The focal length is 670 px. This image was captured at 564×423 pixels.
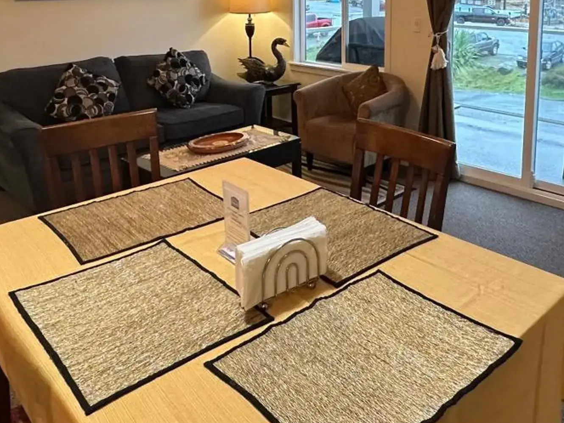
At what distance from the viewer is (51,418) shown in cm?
122

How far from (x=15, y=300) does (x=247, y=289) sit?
51 centimetres

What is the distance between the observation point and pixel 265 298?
142 centimetres

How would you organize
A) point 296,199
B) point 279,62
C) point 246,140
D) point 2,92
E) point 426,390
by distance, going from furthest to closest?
point 279,62 > point 2,92 > point 246,140 > point 296,199 > point 426,390

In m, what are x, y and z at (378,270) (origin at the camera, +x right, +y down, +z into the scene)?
(0.23, 0.14, 1.55)

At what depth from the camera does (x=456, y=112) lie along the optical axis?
500 centimetres

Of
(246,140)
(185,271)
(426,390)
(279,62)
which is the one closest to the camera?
(426,390)

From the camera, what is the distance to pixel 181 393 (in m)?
1.17

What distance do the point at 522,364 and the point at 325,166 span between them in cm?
411

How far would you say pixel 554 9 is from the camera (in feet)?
13.5

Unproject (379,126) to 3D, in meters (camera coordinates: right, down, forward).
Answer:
(0.33, -0.29, 2.22)

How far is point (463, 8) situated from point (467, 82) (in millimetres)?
546

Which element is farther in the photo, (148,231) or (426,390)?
(148,231)

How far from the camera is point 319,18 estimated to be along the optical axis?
5.99m

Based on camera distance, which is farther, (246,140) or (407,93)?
(407,93)

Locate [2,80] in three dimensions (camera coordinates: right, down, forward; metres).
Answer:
(-1.92, -0.92, 4.79)

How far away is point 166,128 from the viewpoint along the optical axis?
15.6 ft

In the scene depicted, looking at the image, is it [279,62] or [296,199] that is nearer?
[296,199]

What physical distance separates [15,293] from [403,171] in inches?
144

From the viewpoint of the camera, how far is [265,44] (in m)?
6.45

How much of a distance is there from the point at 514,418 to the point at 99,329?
0.81m

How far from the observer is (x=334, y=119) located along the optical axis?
5057 mm

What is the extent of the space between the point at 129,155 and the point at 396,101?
2822 mm
